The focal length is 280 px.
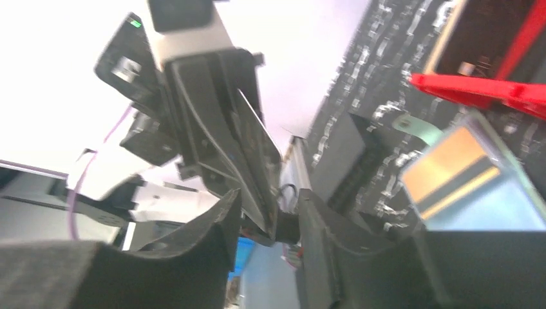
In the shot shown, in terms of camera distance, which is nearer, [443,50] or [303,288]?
[443,50]

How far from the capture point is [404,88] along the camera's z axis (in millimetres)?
393

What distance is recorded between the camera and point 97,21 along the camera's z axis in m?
0.616

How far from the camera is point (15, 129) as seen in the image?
0.752m

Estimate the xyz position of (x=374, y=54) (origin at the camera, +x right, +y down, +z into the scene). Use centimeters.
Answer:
(18.3, -18.7, 50.3)

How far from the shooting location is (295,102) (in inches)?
29.64

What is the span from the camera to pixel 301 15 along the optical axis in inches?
24.84

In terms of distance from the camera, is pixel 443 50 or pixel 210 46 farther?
pixel 443 50

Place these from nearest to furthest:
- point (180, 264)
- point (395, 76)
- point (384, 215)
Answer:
point (180, 264)
point (384, 215)
point (395, 76)

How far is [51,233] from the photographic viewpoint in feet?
8.278

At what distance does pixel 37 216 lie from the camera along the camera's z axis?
8.529 feet

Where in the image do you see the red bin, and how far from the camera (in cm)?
(496, 87), 18.8 cm

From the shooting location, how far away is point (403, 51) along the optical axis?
41.9cm

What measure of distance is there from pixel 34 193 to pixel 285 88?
319.3cm

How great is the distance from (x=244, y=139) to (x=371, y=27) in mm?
473

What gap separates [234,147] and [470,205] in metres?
0.216

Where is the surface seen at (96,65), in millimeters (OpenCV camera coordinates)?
(-161, -83, 250)

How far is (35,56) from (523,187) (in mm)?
913
